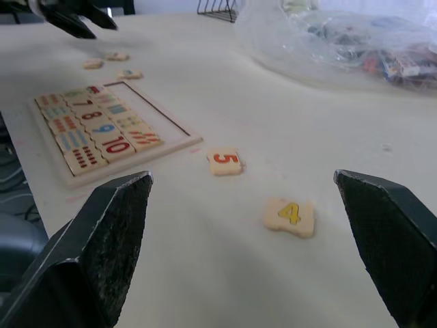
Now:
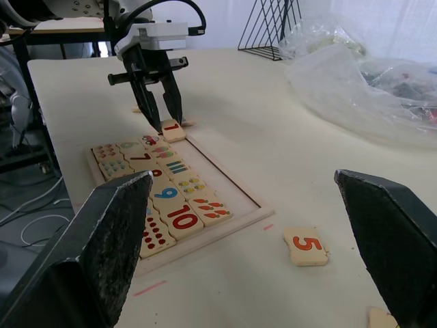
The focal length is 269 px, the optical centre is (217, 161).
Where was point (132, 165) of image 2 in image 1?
[74, 109]
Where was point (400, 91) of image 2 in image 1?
[340, 41]
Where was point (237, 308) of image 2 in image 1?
[155, 205]
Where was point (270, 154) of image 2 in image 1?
[209, 97]
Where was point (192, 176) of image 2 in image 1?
[131, 115]
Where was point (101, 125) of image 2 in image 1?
[47, 80]
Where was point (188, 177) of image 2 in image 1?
[126, 116]
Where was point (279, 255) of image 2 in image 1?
[201, 168]
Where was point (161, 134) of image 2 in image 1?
[107, 85]
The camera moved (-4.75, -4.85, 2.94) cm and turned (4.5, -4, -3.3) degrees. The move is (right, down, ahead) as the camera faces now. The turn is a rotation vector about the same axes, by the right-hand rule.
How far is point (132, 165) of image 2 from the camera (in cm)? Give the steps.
In image 1: (74, 109)
Lens distortion: small
Without the rotation = (74, 109) rotated by (-4.5, 4, 3.3) degrees = (101, 125)
Parallax in y = 125 - 165 = -40 px
Pixels from centre = 125 - 161 = -36 px
Depth = (focal length * move down - pixels from centre * move ahead) / parallax = (269 * (-4.85) - (-36) * 2.94) / (-40) = (-1304.65 - (-105.84)) / (-40) = -1198.81 / (-40) = 30.0 cm
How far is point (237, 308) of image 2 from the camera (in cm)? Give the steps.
In image 1: (155, 205)
Lens distortion: small
Without the rotation = (155, 205) rotated by (-4.5, 4, 3.3) degrees = (171, 223)
Parallax in y = 223 - 308 = -85 px
Pixels from centre = 223 - 161 = 62 px
Depth = (focal length * move down - pixels from centre * move ahead) / parallax = (269 * (-4.85) - 62 * 2.94) / (-85) = (-1304.65 - 182.28) / (-85) = -1486.93 / (-85) = 17.5 cm
